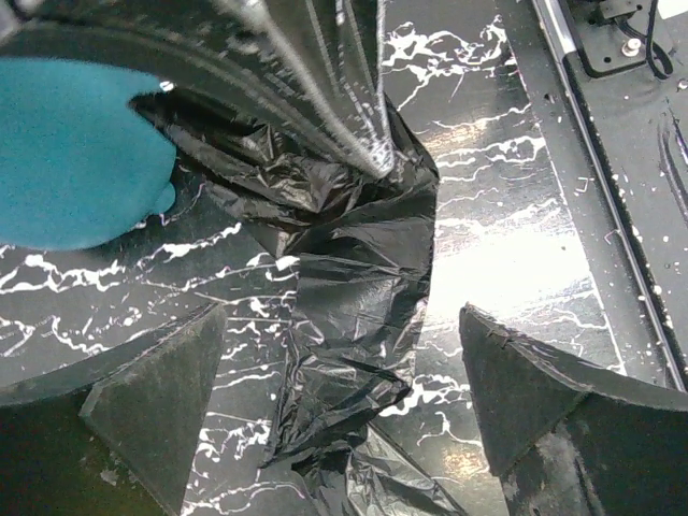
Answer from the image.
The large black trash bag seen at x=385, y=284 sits two hundred twenty-six millimetres from the gripper's fingertips.
